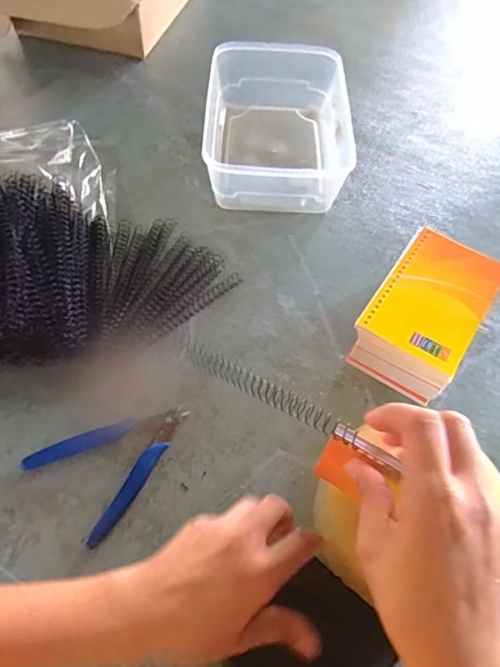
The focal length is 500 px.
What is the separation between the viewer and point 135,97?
2.200 ft

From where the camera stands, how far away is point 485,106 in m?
0.703

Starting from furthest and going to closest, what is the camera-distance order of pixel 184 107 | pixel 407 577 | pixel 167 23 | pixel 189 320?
pixel 167 23 > pixel 184 107 > pixel 189 320 > pixel 407 577

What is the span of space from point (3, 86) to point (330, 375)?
601 mm

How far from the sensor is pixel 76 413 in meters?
0.414

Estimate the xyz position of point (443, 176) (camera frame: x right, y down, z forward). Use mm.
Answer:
(240, -194, 615)

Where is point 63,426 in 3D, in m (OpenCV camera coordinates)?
(-0.153, 0.076, 0.409)

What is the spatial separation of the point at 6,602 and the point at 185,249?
0.344 m

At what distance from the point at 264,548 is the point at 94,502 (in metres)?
0.156

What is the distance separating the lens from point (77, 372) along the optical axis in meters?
0.431

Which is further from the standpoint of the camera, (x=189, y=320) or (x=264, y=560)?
(x=189, y=320)

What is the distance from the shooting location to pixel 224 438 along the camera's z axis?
0.414 meters

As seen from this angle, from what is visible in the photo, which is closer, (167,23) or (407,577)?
(407,577)

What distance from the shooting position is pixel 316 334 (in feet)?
1.560

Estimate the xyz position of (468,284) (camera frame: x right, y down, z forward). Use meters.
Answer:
(0.183, -0.041, 0.416)

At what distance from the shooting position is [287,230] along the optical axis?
55.0cm

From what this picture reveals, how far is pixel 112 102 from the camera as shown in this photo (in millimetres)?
669

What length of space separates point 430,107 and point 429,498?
642 mm

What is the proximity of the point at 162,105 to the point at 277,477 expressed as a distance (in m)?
0.516

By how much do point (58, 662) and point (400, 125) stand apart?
0.682 metres

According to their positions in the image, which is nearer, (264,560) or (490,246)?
(264,560)

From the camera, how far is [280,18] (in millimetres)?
833

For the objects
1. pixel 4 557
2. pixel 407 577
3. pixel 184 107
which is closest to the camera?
pixel 407 577
